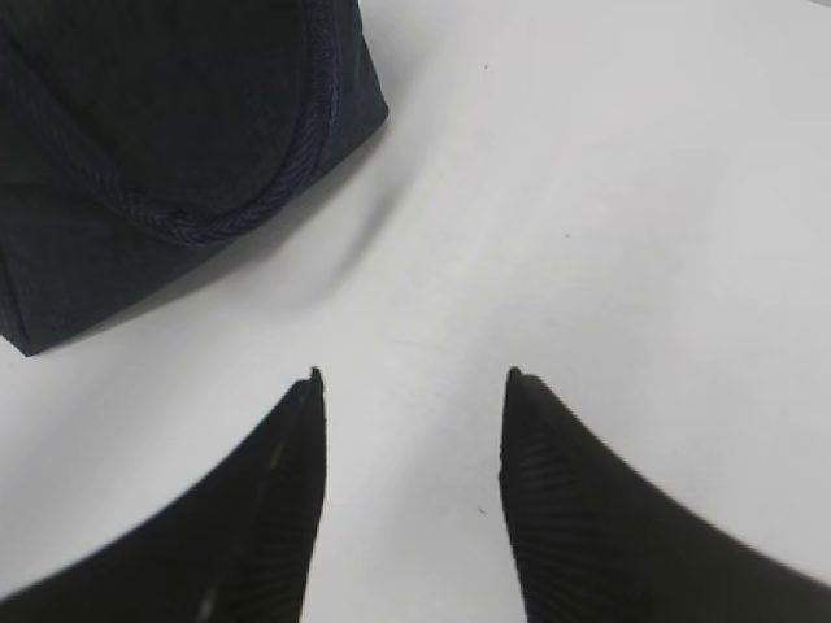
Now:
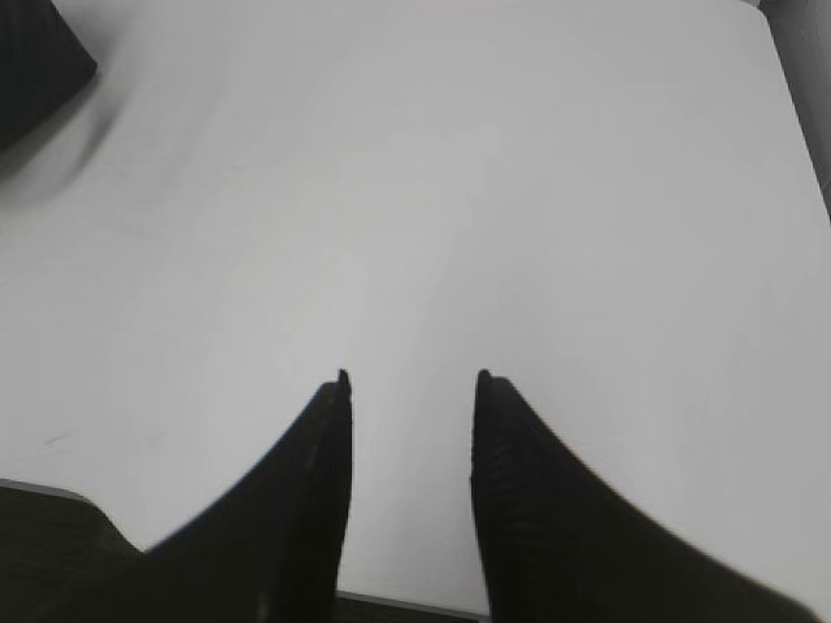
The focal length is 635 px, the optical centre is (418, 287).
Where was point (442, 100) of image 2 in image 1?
out of view
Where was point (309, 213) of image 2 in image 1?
[653, 420]
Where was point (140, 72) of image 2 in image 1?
[442, 128]
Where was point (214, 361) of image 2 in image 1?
out of view
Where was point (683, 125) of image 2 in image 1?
out of view
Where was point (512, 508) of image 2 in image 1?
on the gripper
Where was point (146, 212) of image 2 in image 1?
[425, 358]
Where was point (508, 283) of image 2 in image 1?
out of view
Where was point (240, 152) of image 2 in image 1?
[560, 286]
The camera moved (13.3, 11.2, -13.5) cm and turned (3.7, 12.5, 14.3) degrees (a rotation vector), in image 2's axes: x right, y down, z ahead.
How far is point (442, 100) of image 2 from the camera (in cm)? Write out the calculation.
Match in image 1: out of view, so can't triangulate
Estimated depth ≈ 52.1 cm
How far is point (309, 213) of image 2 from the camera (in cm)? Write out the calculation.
Match in image 1: (653, 420)
Lens distortion: small
With the camera's turn undone = (653, 420) rotated by (-3.7, -12.5, -14.3) degrees = (537, 411)
Shift in x = 537 - 309 = 228 px
Pixels from centre = 537 - 418 = 119 px
Depth = (focal length · move right - pixels from centre · move ahead) / shift = (635 · 13.3 - 119 · (-13.5)) / 228 = (8445.5 - (-1606.5)) / 228 = 10052 / 228 = 44.1 cm
